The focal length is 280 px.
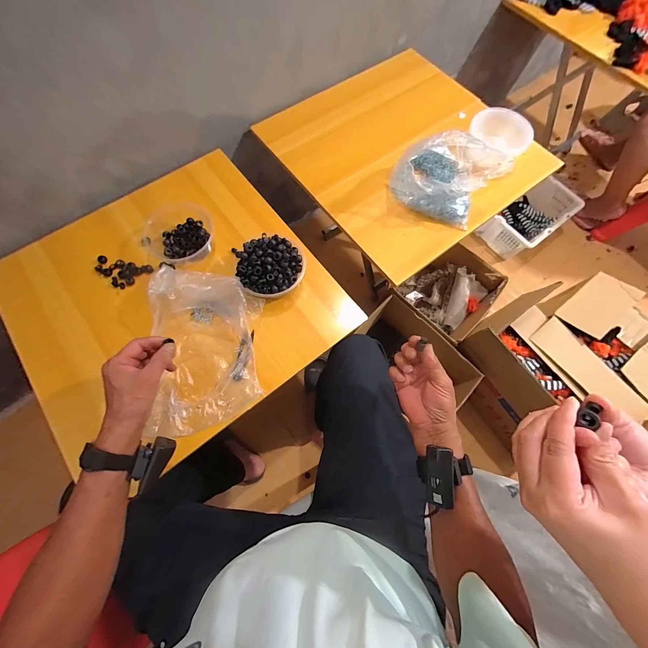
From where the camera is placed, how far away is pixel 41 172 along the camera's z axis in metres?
0.621

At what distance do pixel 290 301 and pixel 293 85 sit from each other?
66.3 cm

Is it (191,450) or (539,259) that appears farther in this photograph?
(539,259)

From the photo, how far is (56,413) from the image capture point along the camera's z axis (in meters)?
0.528

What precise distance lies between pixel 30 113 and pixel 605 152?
2.213 m

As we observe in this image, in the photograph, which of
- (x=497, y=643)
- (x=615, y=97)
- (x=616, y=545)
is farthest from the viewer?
(x=615, y=97)

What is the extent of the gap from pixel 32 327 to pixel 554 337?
1340 mm

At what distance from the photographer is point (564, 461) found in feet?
0.662

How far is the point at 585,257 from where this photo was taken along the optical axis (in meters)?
1.251

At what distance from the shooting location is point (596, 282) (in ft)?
2.949

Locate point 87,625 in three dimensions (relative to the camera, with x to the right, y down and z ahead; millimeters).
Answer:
(-266, 339, 317)

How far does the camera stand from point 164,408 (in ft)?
1.727

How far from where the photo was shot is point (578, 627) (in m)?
0.424

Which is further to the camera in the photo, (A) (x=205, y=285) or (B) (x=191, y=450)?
(A) (x=205, y=285)

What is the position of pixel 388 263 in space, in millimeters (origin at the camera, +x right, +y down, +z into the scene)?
(146, -137, 635)

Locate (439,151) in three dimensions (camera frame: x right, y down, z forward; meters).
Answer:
(0.284, -0.424, 0.692)

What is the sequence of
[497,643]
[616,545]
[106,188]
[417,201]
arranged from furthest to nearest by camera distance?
1. [106,188]
2. [417,201]
3. [497,643]
4. [616,545]

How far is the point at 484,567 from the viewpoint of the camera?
1.097 feet

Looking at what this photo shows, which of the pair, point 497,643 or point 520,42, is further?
point 520,42

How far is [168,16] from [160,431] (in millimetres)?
793

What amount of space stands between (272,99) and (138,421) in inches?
34.35

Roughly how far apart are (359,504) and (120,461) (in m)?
0.364

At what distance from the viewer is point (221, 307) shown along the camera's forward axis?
1.922 feet
